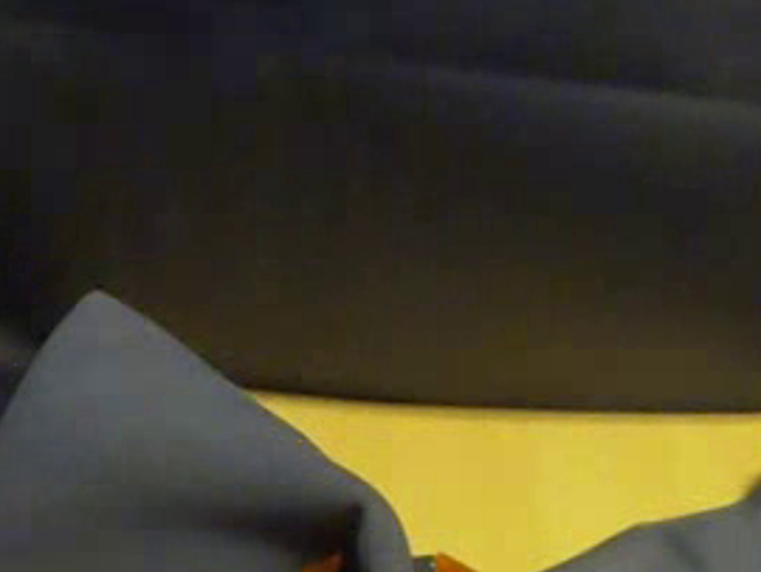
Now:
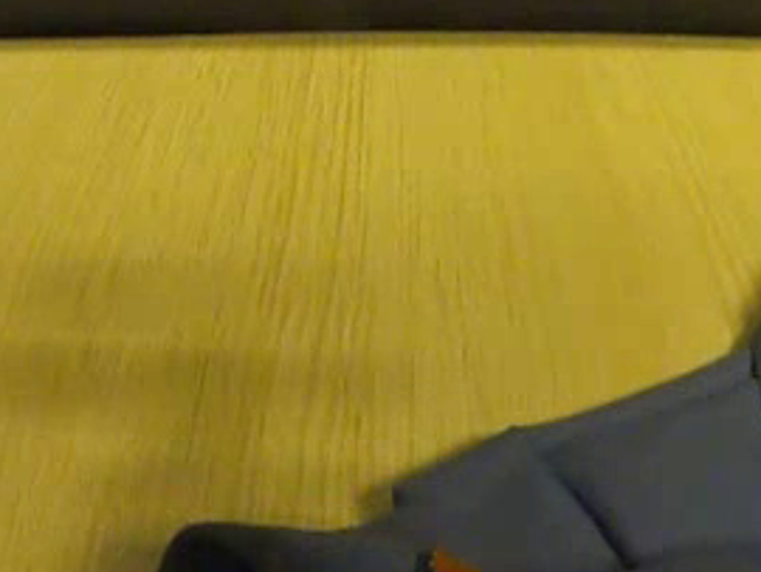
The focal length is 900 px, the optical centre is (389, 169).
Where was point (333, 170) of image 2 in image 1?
[529, 494]
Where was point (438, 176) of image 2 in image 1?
[588, 499]
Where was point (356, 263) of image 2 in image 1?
[551, 545]
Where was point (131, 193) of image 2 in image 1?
[414, 501]
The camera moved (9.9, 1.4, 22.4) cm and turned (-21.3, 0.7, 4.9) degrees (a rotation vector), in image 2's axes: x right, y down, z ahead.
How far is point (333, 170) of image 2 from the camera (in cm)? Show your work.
Same point in image 1: (529, 494)
Lens distortion: too large to triangulate
Depth by eye ≈ 28.5 cm
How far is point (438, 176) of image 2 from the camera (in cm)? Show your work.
Same point in image 1: (588, 499)
Lens distortion: too large to triangulate
Depth by eye ≈ 28.2 cm
